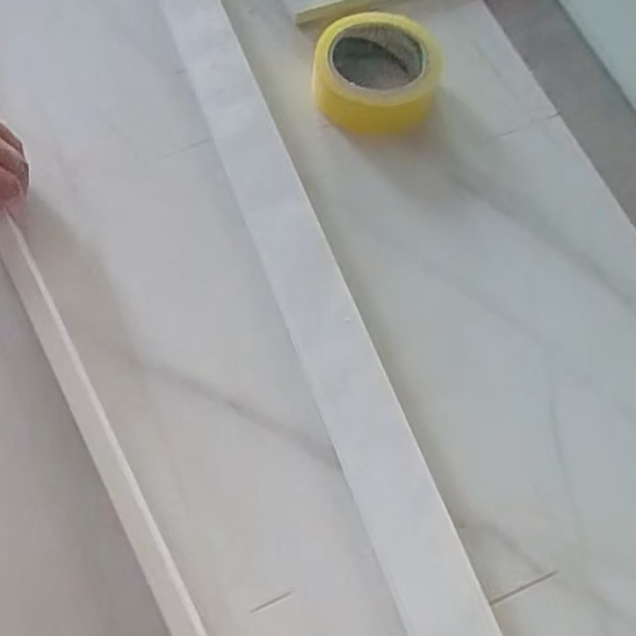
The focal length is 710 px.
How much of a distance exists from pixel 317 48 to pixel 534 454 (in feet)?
1.200

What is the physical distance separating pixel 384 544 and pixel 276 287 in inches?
7.55

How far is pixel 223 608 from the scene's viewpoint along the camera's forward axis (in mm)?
474

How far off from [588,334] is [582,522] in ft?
0.462

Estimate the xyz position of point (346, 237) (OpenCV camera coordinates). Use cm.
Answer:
(2.3, -6.4, 56.6)

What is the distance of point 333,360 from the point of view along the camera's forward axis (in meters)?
0.508

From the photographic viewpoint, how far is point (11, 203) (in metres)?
0.509

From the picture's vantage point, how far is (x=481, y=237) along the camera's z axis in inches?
22.47

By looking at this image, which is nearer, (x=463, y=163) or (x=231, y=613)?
(x=231, y=613)

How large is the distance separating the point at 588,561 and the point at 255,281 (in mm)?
303

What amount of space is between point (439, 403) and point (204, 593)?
0.702ft

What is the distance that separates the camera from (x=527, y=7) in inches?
25.69

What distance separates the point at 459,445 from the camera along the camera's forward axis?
52.9 cm

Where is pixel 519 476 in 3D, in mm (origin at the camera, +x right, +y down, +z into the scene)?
(146, 115, 524)

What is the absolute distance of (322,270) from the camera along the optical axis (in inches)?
20.06

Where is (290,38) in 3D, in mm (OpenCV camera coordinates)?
(-23, -240, 602)

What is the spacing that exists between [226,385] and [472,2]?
0.415 m

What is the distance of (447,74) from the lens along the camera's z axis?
0.593 metres

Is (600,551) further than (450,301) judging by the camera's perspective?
No

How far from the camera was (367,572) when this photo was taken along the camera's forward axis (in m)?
0.479
